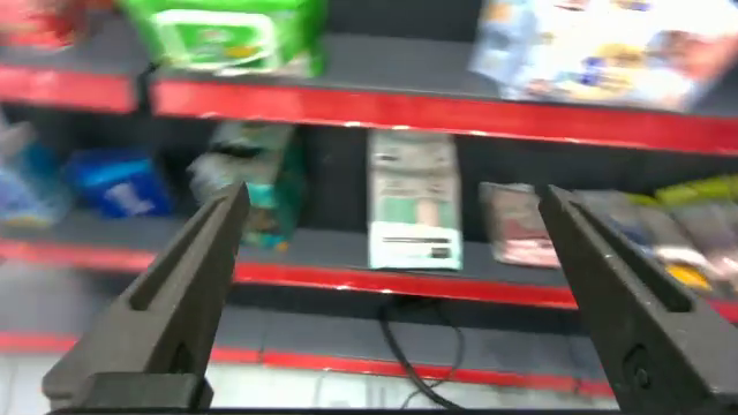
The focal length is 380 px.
- Pick the farther one: point <173, 108> or point <277, 326>.
= point <277, 326>
- Give me the range from the camera to point <411, 115>. (Unit: m)
= 0.459
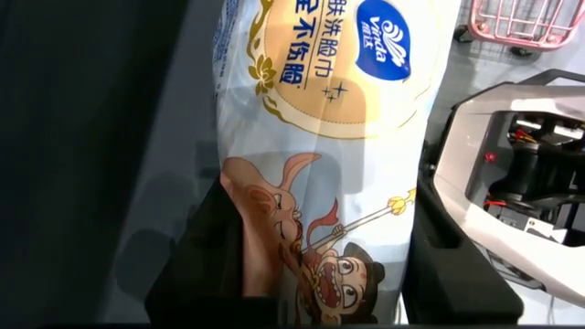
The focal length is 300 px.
- Pick the farther one: point <99, 45> or point <526, 104>.
= point <526, 104>
- Give me the range from the camera to point <530, 90>. (Unit: m)
= 0.763
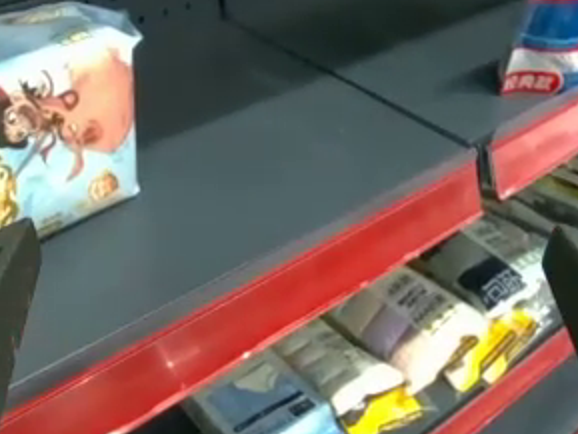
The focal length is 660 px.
- Pick the farther one: point <177, 361> or point <573, 55>.
= point <573, 55>
- Give me the range from the camera to point <57, 119>. (Unit: m)
= 0.334
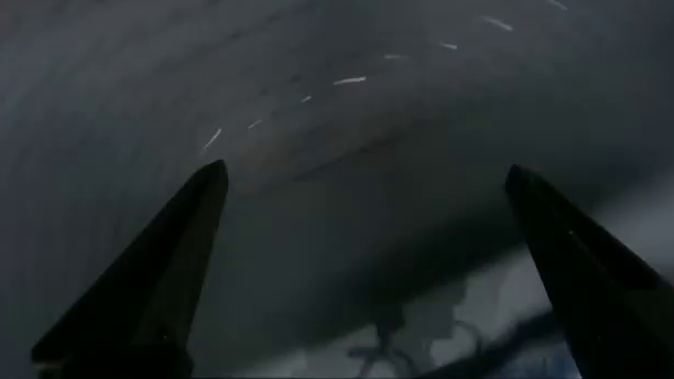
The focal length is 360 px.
- Pick the farther one: point <35, 68> or point <200, 156>.
= point <200, 156>
- Give me the range from the camera to point <286, 344>. (Unit: m)
= 0.305
